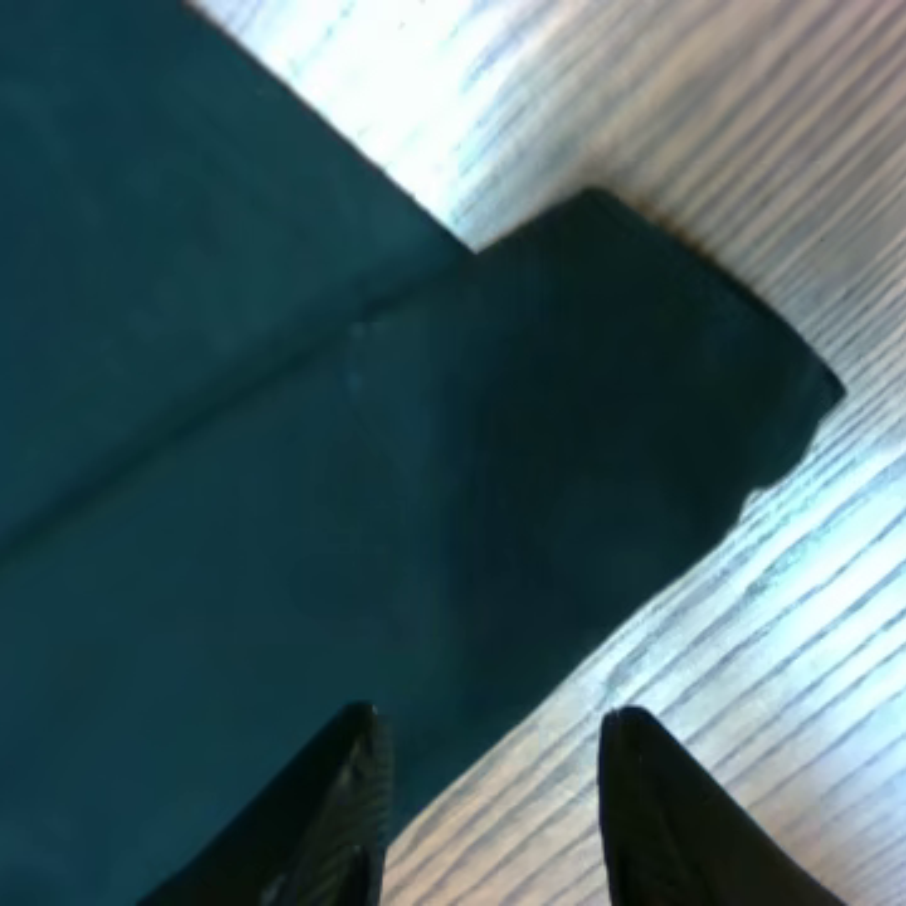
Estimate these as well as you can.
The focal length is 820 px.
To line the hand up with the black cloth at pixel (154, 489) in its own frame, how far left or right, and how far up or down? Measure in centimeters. 8.7 to the left and 2.5 down
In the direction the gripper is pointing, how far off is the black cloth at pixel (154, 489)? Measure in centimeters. 11.3
